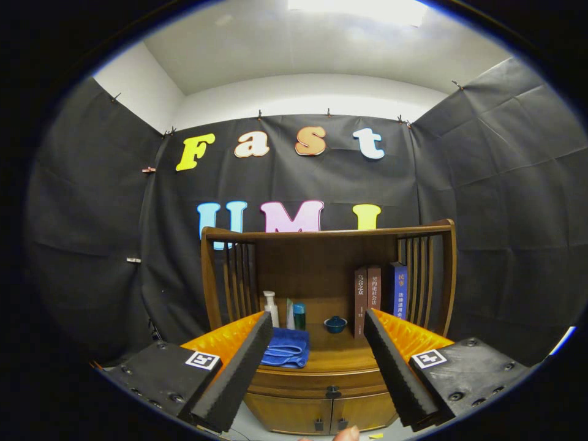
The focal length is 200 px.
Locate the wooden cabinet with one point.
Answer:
(323, 403)

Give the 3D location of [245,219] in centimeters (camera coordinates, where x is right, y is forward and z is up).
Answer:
(-26.5, 108.3, 0.7)

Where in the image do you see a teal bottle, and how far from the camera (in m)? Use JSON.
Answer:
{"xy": [299, 315], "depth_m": 0.560}

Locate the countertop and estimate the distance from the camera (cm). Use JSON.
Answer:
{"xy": [345, 354], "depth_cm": 40.8}

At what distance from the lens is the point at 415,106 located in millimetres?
1300

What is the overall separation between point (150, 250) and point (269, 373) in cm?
115.8

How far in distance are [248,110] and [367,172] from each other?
1.098m

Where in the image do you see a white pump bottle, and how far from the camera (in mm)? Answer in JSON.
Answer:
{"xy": [271, 307], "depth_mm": 579}

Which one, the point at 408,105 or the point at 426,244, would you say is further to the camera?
the point at 408,105

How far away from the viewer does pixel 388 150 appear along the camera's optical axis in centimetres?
113.8

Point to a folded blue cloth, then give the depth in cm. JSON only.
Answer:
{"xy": [286, 348], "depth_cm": 39.5}

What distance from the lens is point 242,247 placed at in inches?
25.84

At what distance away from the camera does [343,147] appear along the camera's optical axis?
1.159 meters

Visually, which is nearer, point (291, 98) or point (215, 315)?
point (215, 315)

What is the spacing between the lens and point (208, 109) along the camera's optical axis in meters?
1.411

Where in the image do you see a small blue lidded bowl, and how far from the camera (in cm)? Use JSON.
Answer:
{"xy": [335, 324], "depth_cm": 55.7}

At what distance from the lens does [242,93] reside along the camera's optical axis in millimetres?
1445

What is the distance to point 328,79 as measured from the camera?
144.4 centimetres

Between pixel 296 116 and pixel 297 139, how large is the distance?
27.8cm

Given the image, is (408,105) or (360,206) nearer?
(360,206)

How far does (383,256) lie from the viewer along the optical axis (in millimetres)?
670

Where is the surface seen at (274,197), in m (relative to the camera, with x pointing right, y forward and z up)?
(-0.108, 1.100, 0.145)

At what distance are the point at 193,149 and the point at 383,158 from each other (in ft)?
4.218
